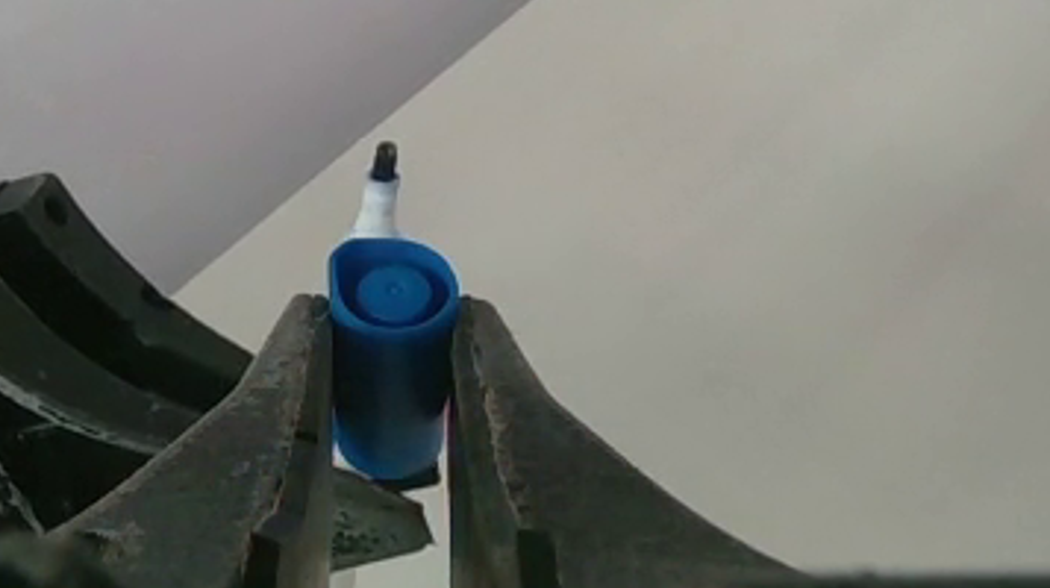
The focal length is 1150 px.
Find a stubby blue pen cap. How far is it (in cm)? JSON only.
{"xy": [392, 286], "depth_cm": 13.9}
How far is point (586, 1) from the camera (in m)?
0.842
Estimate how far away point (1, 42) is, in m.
0.760
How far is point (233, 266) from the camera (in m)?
0.796
